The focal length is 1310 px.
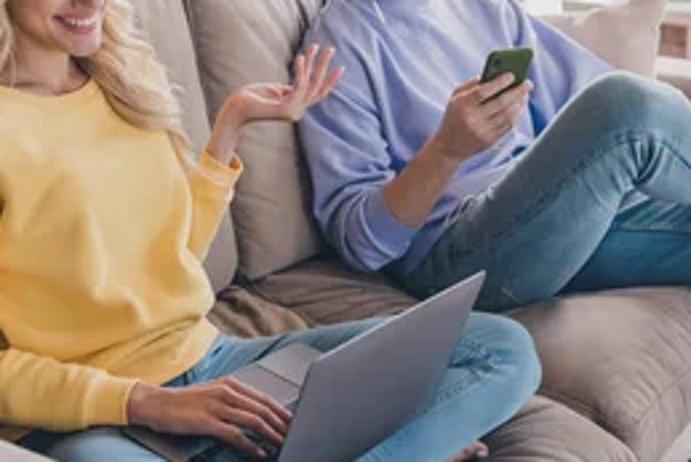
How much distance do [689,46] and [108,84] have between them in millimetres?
2557

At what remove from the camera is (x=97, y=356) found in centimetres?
144

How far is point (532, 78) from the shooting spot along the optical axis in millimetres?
2151

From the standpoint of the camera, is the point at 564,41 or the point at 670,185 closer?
the point at 670,185

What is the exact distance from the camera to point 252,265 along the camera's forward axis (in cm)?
193

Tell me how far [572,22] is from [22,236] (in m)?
1.39

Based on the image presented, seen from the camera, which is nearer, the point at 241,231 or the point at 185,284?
the point at 185,284

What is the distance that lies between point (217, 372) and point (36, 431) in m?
0.23

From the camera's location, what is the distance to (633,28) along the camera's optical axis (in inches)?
93.6

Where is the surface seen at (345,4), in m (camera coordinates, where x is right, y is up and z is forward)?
(0.00, 0.35, 2.00)

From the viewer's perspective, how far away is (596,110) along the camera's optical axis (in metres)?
1.72

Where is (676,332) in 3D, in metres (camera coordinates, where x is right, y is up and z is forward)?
(0.45, -0.14, 1.79)

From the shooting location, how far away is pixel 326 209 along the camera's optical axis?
1.93 m

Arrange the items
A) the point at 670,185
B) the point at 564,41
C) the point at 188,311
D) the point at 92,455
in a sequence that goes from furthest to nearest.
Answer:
the point at 564,41, the point at 670,185, the point at 188,311, the point at 92,455

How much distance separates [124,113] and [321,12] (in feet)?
1.99

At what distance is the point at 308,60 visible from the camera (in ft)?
5.74

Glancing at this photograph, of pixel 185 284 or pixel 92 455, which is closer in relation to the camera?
pixel 92 455

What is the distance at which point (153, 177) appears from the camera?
1.51 meters

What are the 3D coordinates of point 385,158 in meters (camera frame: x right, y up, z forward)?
(0.06, 0.11, 1.93)

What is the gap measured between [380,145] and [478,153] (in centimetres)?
15

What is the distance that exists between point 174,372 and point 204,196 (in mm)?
241

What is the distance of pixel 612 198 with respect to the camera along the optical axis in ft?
5.78

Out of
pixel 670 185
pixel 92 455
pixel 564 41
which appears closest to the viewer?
pixel 92 455
